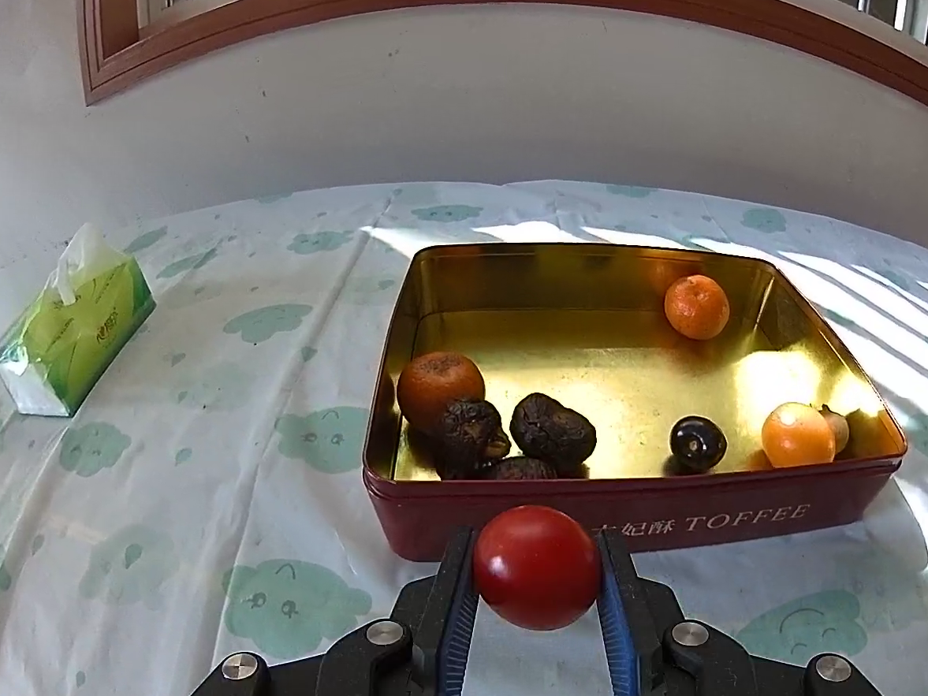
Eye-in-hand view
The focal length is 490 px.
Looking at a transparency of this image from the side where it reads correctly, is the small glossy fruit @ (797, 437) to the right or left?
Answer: right
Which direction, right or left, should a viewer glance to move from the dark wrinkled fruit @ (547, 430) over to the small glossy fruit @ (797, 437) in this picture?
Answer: right
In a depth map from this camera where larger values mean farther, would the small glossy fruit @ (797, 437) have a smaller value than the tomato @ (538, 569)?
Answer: no
